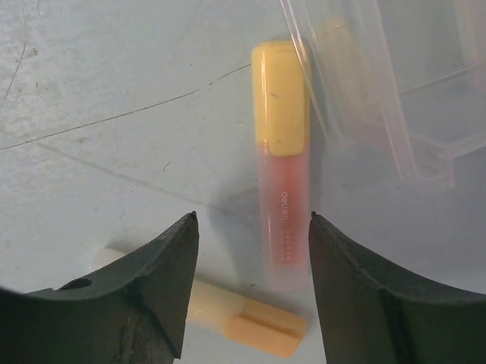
For the orange cap near column 243, row 319 versus the yellow cap near column 281, row 102, the deeper object is the orange cap.
The depth of the spot at column 430, row 226 is 17.1 cm.
From the look of it, the spot at column 143, row 146 is 15.1 cm from the camera.
The range from the camera to the spot at column 60, row 162 is 15.3 cm.
For the spot at column 418, row 342 versus the spot at column 347, row 168, the deeper object is the spot at column 347, row 168.
The distance between the lens and the spot at column 346, row 151 is 15.5 cm.
The spot at column 446, row 208 lies at roughly 16.7 cm from the camera.
